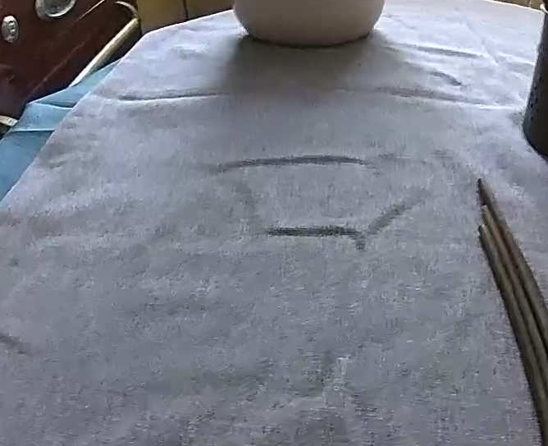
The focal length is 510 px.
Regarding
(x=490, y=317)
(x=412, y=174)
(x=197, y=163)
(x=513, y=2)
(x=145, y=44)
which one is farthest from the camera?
(x=513, y=2)

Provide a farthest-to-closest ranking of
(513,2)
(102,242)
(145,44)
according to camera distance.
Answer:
(513,2)
(145,44)
(102,242)

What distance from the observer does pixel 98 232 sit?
28.6 centimetres

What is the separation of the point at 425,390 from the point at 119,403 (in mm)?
129

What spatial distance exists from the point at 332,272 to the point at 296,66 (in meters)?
0.266

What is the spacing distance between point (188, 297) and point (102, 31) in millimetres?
571

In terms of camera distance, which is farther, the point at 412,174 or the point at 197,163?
the point at 197,163

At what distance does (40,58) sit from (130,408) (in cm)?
45.4

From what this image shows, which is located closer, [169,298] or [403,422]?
[403,422]

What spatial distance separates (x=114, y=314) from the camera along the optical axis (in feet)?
0.772

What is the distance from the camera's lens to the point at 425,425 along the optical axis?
0.582 feet

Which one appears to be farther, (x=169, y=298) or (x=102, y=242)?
(x=102, y=242)

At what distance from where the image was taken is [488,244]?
0.825 feet

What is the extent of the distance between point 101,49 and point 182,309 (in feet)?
1.823

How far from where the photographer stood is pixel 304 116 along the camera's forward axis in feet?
1.218

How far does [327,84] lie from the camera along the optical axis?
1.361ft

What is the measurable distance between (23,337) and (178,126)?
0.201 meters

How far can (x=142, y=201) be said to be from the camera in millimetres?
305

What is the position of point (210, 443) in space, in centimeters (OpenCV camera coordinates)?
(-2.5, 8.4, 18.0)

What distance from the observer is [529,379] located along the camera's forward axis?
188mm

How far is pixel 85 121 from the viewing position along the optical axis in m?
0.397

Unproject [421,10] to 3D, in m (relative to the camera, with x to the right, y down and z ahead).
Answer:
(0.184, -0.288, 0.603)

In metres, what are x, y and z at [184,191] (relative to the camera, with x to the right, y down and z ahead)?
(-0.054, -0.020, 0.307)
